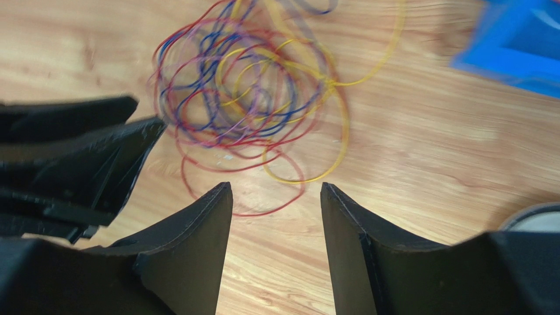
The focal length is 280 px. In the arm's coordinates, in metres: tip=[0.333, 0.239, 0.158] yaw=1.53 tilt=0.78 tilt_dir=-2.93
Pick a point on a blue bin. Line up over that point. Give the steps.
Blue bin: pixel (512, 54)
Where the gripper would land: (311, 155)
Error right in the picture ~ 0.137 m
Error up in the picture ~ 0.077 m
Picture right, in the arm's axes = (cos(yaw), sin(yaw)) = (cos(1.53), sin(1.53)) = (0.041, 0.999)
Picture up, in the arm's axes = (-sin(yaw), cos(yaw)) = (-0.999, 0.041)
Move = error right * picture right + error up * picture up = 0.137 * (0.041, 0.999) + 0.077 * (-0.999, 0.041) = (-0.071, 0.140) m
New position = tip + move = (0.333, 0.239) + (-0.071, 0.140) = (0.262, 0.379) m
Length of the move = sqrt((-0.071)**2 + 0.140**2) = 0.157 m
Lined up already (within 0.02 m)? 0.157 >= 0.02, so no
